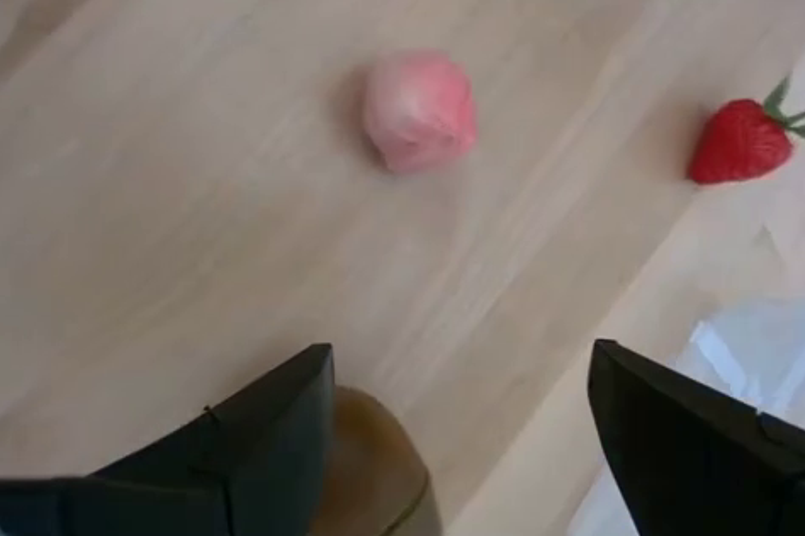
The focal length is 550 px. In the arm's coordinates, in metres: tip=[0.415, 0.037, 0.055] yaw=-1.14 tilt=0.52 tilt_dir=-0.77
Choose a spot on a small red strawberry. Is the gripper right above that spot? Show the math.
Small red strawberry: at (746, 146)
Spot straight below the gripper: (342, 301)
Offset right in the picture ≈ 0.149 m
Offset up in the picture ≈ 0.047 m
Picture right, in the arm's axes = (cos(yaw), sin(yaw)) = (cos(-1.14), sin(-1.14)) = (0.418, -0.909)
Picture up, in the arm's axes = (-sin(yaw), cos(yaw)) = (0.909, 0.418)
Move = offset right × picture right + offset up × picture up = 0.149 × (0.418, -0.909) + 0.047 × (0.909, 0.418) = (0.105, -0.116) m
Goal = tip + move = (0.415, 0.037) + (0.105, -0.116) = (0.520, -0.079) m
Length of the move = √(0.105² + (-0.116)²) = 0.156 m
Lined up (within 0.02 m)? 0.156 ≥ 0.02, so no
